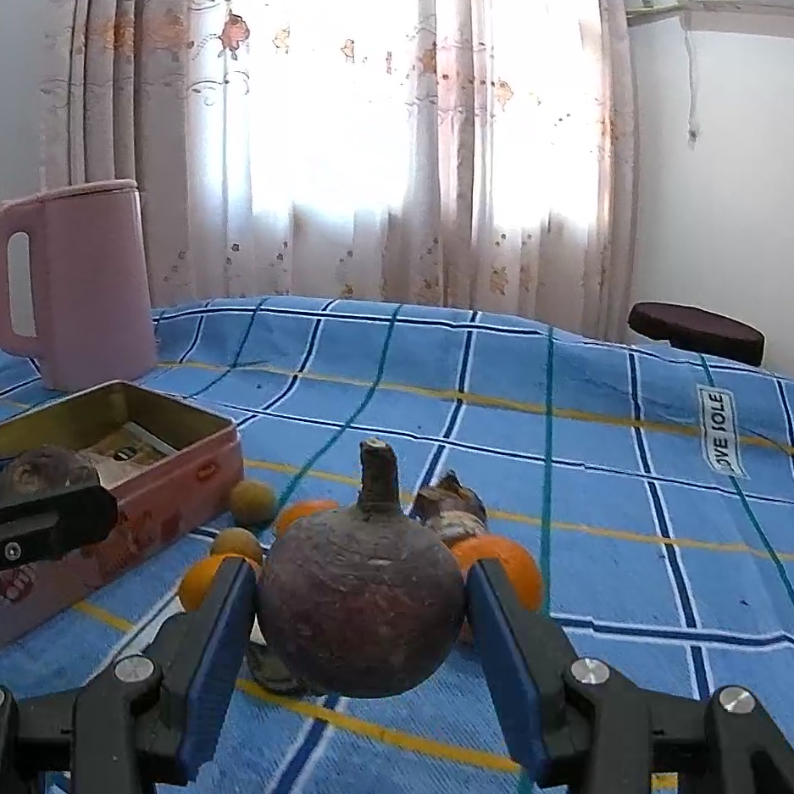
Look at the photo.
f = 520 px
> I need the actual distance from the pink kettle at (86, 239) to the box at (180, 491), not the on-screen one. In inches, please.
About 13.1 inches.
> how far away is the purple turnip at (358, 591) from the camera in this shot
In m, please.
About 0.102 meters.
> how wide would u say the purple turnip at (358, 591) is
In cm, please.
About 4.6 centimeters.
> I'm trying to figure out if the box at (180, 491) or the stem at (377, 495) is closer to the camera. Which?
The stem.
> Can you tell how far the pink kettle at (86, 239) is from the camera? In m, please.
About 0.440 meters.
